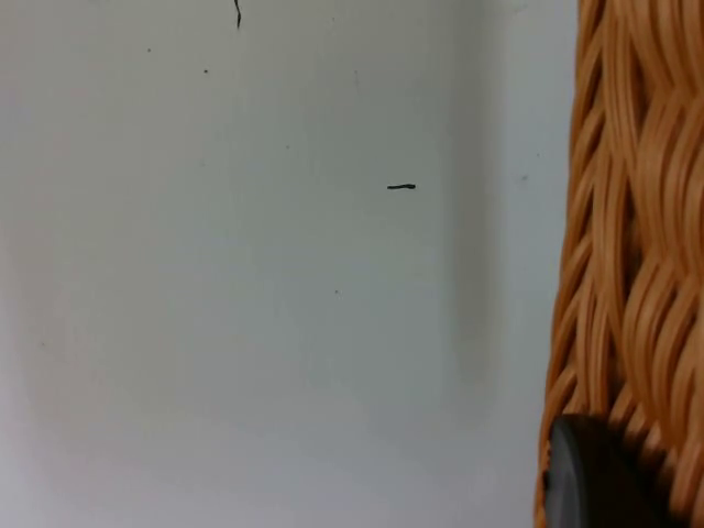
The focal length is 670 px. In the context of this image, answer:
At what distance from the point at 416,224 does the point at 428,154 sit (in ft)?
0.108

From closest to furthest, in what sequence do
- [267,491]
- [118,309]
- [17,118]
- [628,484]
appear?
[628,484], [17,118], [118,309], [267,491]

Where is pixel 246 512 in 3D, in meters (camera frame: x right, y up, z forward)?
(-0.050, -0.107, 0.308)

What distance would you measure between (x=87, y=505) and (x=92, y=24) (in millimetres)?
188

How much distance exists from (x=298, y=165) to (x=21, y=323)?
0.410 feet

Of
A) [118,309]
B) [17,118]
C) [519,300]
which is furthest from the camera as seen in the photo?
[519,300]

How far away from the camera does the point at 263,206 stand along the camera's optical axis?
11.25 inches

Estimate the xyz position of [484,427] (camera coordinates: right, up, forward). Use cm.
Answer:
(6.7, -7.9, 35.5)

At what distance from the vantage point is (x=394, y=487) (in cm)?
33.9

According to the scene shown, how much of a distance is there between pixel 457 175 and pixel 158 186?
138 mm

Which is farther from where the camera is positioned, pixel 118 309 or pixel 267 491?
pixel 267 491

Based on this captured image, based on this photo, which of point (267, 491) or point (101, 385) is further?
point (267, 491)

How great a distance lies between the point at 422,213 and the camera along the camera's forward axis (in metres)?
0.318

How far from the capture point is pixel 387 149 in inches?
11.99

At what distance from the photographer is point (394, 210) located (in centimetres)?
31.1

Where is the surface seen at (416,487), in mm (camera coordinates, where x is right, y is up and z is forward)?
(30, -107, 344)

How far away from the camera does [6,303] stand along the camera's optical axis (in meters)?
0.253

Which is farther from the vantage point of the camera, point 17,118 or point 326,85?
point 326,85

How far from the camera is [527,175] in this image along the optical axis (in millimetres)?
339

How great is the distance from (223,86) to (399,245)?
106mm

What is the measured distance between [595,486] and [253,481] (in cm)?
21.9

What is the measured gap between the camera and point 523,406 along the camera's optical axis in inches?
14.28

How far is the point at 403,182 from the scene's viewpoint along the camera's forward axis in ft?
1.020
